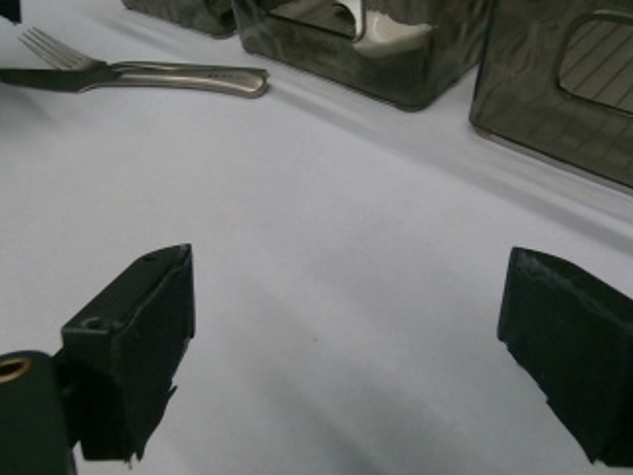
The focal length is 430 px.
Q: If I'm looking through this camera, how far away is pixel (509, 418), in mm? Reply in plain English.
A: The z-distance from the camera to pixel (509, 418) is 125 millimetres.
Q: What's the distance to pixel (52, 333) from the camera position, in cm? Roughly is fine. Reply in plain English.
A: The camera is separated from pixel (52, 333) by 16 centimetres.
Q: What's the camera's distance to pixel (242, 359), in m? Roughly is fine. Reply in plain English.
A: Measured from the camera, pixel (242, 359) is 0.15 metres away.
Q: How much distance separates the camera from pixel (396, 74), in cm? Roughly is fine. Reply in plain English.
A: Along the camera's viewing axis, pixel (396, 74) is 22 centimetres out.
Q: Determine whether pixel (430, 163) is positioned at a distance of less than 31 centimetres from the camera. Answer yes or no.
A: yes
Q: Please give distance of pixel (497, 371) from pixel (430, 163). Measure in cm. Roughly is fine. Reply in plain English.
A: Pixel (497, 371) and pixel (430, 163) sit about 10 centimetres from each other.
